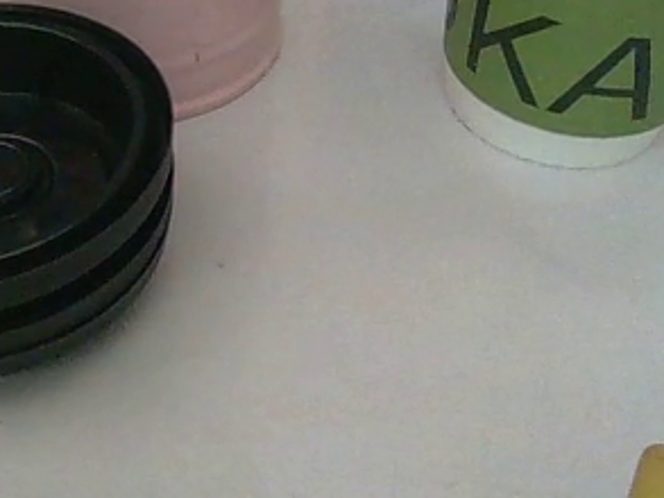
closer to viewer pixel <311, 349> vs pixel <436, 132>:
pixel <311, 349>
measured depth of pixel <207, 69> (inches):
9.4
pixel <379, 186> depth from viewpoint (inches):
9.3
